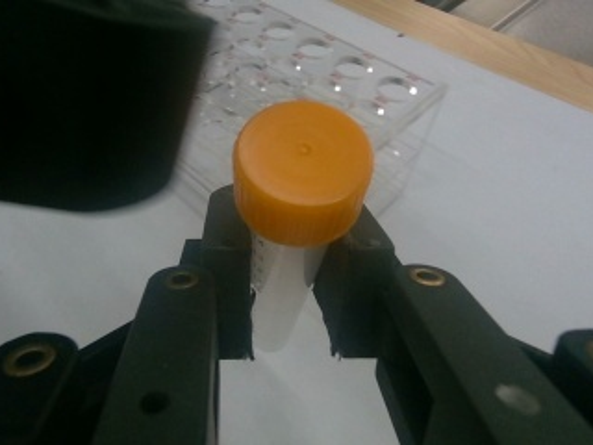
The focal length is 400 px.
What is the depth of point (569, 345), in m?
0.060
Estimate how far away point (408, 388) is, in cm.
6.9
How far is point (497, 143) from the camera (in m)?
0.260
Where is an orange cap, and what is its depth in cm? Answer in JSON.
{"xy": [302, 152], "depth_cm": 6.1}
